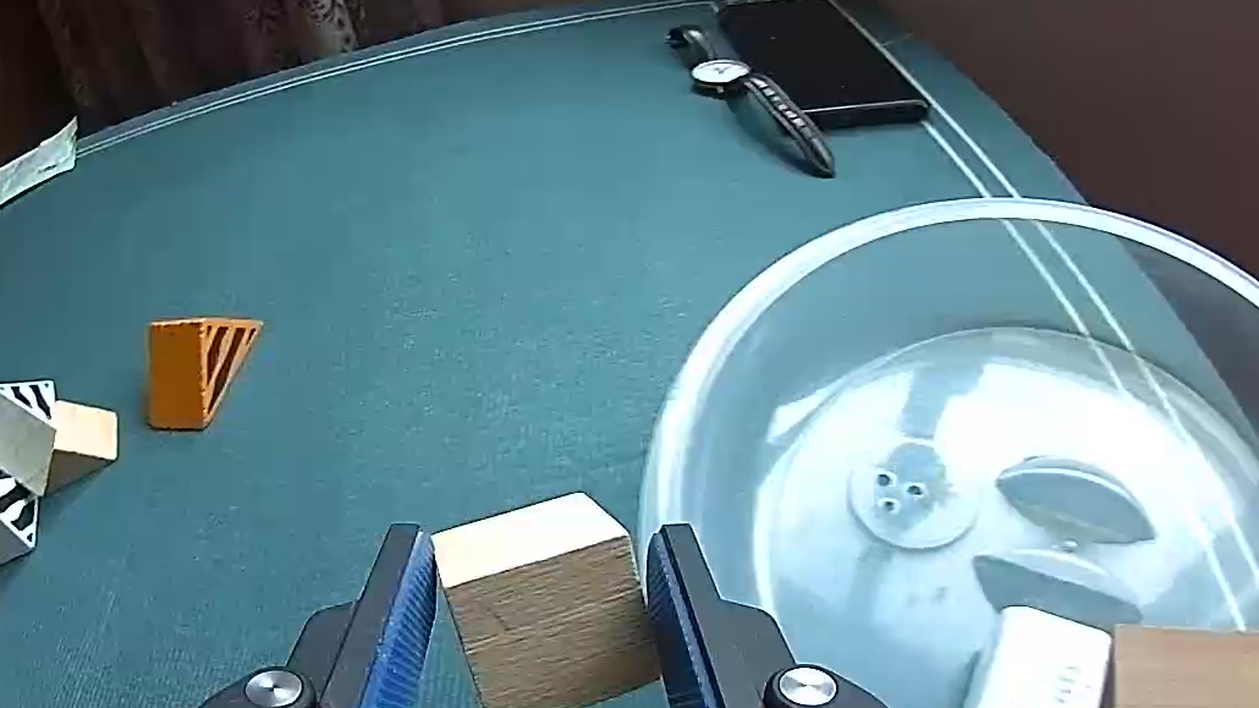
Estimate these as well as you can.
(1) Would it be accurate to say the brown block at column 192, row 352 is farther from the camera than the wooden block at column 539, row 585?
Solution: yes
(2) To grab the wooden block at column 539, row 585 from the side while staying clear of the brown block at column 192, row 352, approach from its right or left side, camera's view?
Solution: right
(3) Which of the image's two halves, right or left, should you print if you want the brown block at column 192, row 352 in the print?
Solution: left
(4) If the brown block at column 192, row 352 were moved to exactly where the wooden block at column 539, row 585 is, would it look bigger in the photo?
Solution: yes
(5) Asked to hand over the left-hand one of the two as seen in the picture, which would you give, the wooden cube at column 84, row 429 or the wooden block at column 539, row 585?
Solution: the wooden cube
